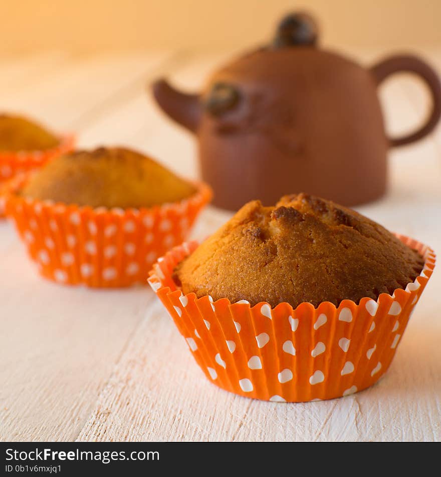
1. Quick one: depth of the muffin seen at 293,298?
27.5 cm from the camera.
2. What distance separates the teapot spout seen at 178,104 from the camera?
About 44.6 cm.
3. As seen in the photo, which lies farther from the camera: the spot at pixel 257,58 or the spot at pixel 144,229?
Probably the spot at pixel 257,58.
4. what is distance of the spot at pixel 16,204 to the camera
Looks like 36.5 cm.
5. Estimate how far from the lens the spot at pixel 431,146 is.
The spot at pixel 431,146 sits about 55.9 cm away.
6. how far is it the teapot spout seen at 178,104 to the muffin seen at 293,298
Looks like 18.7 cm.
